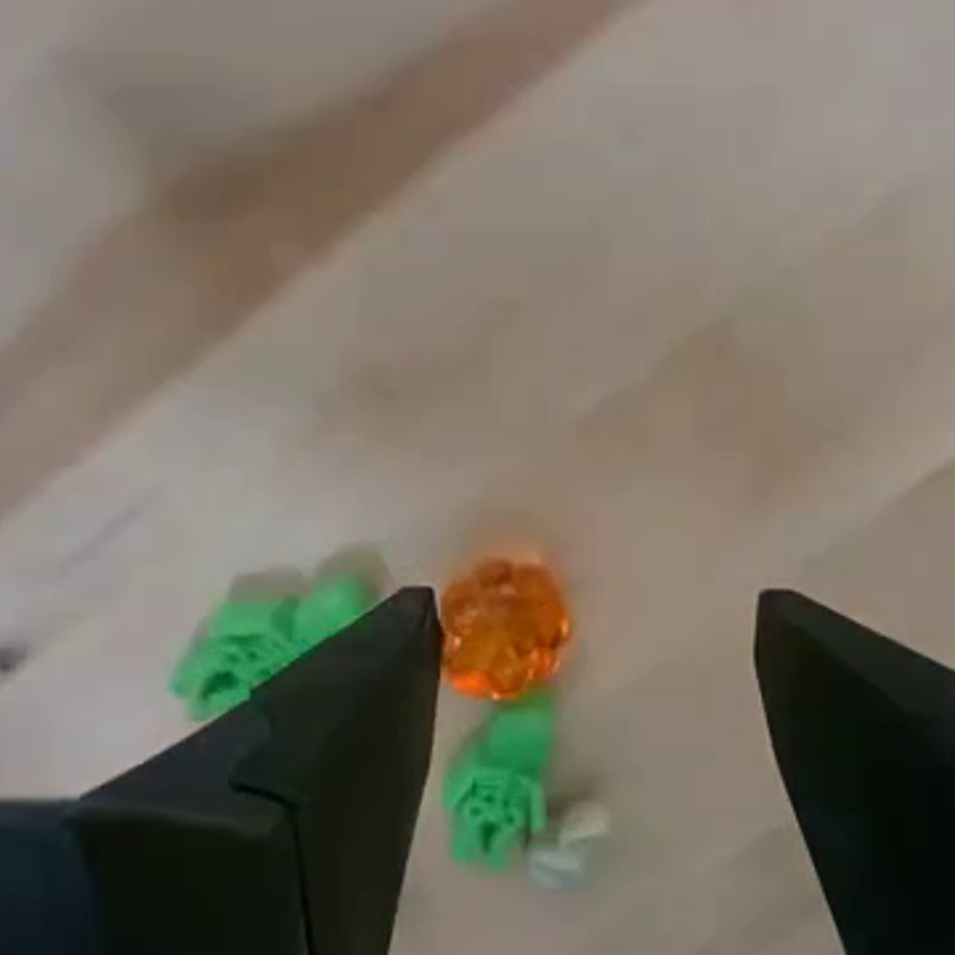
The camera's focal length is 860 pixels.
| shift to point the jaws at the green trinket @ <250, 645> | left: 6 cm, down: 2 cm |
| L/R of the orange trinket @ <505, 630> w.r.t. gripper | left |
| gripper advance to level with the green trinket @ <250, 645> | 3 cm |
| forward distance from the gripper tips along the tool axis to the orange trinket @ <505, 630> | 3 cm |
